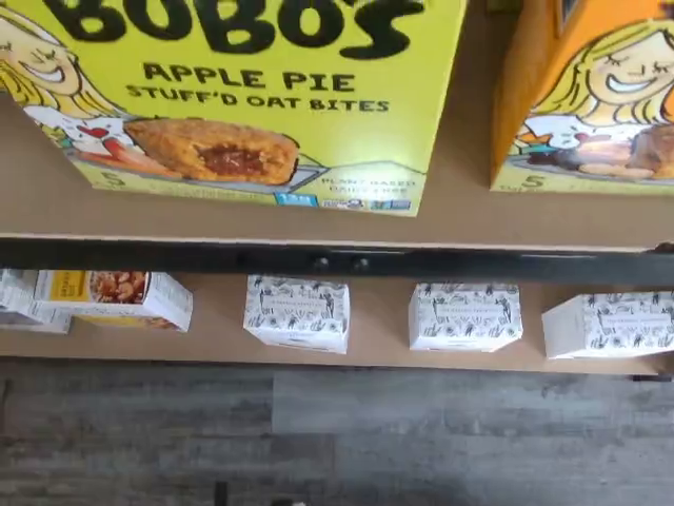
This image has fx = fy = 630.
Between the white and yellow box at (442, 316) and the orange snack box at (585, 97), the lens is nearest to the orange snack box.
